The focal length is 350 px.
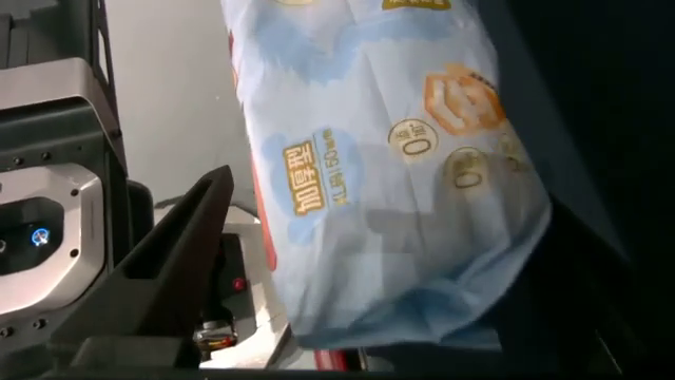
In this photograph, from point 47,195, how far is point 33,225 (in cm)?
2.7

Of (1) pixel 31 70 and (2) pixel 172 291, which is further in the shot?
(1) pixel 31 70

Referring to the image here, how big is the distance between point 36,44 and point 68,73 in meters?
0.060

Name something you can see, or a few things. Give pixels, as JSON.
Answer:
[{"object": "pack", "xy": [390, 181]}]

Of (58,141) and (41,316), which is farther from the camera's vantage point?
(58,141)

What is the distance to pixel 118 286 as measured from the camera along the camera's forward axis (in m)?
0.075

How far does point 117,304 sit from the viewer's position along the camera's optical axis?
0.071 meters

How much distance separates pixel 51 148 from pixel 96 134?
39 millimetres

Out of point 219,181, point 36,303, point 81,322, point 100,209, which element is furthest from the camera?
point 100,209

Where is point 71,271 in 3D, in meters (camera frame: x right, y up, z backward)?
(-0.216, -0.067, -0.285)

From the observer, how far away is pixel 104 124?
0.353 m

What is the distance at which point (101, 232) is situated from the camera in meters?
0.313

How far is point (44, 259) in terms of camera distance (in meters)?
0.292

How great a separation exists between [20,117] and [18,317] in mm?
184

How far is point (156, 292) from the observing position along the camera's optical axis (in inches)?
2.92

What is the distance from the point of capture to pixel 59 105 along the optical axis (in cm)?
33.6

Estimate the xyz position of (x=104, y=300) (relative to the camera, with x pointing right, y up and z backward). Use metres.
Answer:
(-0.047, -0.023, -0.072)

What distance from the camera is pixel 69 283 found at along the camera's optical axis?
28.6 cm
